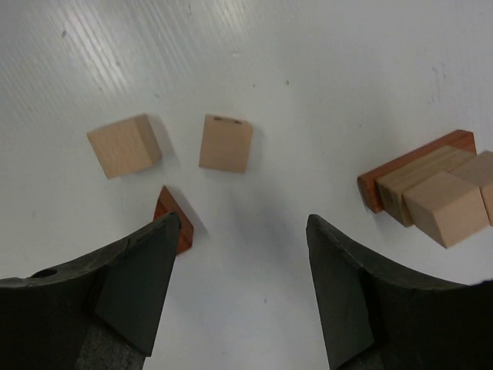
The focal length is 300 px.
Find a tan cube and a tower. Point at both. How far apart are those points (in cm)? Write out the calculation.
Tan cube: pixel (124, 146), depth ≈ 17.9 cm
Tower: pixel (431, 186), depth ≈ 18.9 cm
Gap in the image plane ≈ 19.0 cm
Depth gap = 18.9 - 17.9 = 1.0 cm
Straight-line distance = √(gap in the image plane² + depth gap²) = √(19.0² + 1.0²) = 19.0 cm
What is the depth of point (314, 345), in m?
0.297
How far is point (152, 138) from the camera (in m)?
0.200
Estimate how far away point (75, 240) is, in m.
0.227
